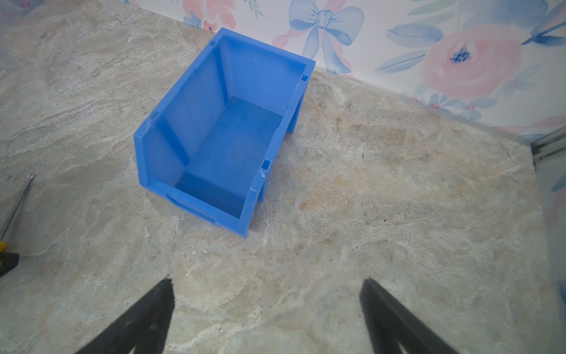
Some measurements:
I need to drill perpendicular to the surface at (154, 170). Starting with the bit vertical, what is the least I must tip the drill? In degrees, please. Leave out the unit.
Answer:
89
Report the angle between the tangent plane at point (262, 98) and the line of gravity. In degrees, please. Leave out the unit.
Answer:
3
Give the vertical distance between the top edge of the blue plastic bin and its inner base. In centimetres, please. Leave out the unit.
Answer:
11.0
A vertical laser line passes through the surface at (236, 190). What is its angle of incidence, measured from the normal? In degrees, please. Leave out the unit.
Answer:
1
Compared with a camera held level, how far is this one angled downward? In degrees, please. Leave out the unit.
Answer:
65
